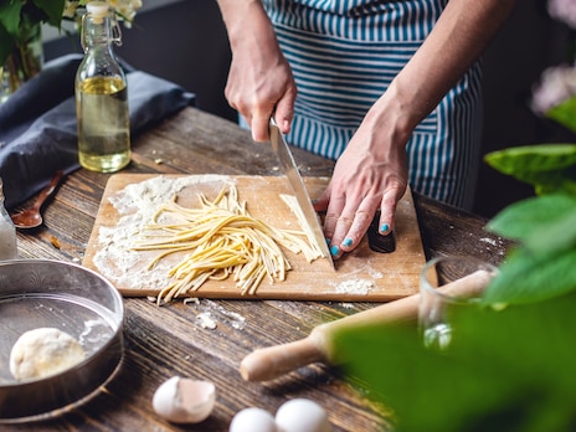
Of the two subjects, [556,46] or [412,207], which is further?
[556,46]

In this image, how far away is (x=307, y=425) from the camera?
3.09ft

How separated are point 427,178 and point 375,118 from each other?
42 cm

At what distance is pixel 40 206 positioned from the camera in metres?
1.52

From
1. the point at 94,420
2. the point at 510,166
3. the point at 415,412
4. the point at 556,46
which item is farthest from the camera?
the point at 556,46

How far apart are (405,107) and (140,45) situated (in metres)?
1.41

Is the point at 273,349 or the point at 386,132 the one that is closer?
the point at 273,349

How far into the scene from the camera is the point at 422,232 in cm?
149

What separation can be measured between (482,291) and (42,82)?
1.16 metres

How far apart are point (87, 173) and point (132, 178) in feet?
0.37

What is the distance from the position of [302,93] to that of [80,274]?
3.15 feet

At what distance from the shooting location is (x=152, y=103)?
1859 mm

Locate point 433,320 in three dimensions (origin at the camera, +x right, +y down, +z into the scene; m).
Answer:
(0.19, 0.13, 1.03)

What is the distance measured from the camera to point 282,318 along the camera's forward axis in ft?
4.08

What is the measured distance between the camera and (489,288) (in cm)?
66

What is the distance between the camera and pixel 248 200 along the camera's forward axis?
61.8 inches

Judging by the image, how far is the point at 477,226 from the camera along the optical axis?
1504 mm

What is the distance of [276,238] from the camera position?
4.72 feet

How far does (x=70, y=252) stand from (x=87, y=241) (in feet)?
0.15

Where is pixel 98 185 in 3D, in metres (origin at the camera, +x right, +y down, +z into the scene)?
(-0.38, -0.06, 1.62)

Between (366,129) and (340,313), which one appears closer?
(340,313)

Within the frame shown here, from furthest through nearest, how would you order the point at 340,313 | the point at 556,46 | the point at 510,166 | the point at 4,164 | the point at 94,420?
the point at 556,46
the point at 4,164
the point at 340,313
the point at 94,420
the point at 510,166

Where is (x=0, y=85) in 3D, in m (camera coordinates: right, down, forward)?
(-0.68, -0.31, 1.88)
